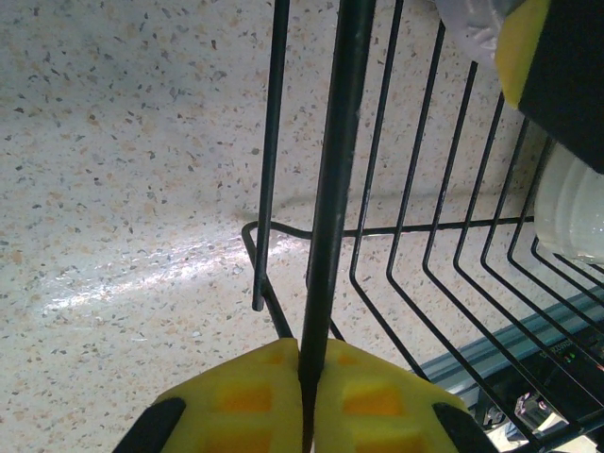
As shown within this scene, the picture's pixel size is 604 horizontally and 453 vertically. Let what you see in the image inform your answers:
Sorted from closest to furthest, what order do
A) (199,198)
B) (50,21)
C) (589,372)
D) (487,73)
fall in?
(50,21)
(199,198)
(487,73)
(589,372)

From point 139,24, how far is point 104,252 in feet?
0.312

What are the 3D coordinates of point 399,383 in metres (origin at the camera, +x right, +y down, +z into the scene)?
(0.018, 0.029, 0.068)

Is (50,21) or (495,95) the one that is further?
(495,95)

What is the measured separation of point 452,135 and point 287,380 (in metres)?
0.196

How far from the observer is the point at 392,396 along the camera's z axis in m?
0.066

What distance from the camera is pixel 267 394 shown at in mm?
66

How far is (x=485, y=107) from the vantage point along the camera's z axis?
223mm

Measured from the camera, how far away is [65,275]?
0.520 ft

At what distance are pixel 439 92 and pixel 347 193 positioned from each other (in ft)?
0.565

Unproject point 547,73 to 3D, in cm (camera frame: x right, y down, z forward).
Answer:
(7.1, -4.4, 10.4)

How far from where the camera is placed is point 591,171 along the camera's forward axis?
0.200m

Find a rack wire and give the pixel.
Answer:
(330, 189)

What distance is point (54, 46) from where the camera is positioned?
0.130m

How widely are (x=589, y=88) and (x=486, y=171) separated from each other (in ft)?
0.505

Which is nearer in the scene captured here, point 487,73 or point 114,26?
point 114,26

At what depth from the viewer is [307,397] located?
0.241 feet

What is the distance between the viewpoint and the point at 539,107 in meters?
0.109
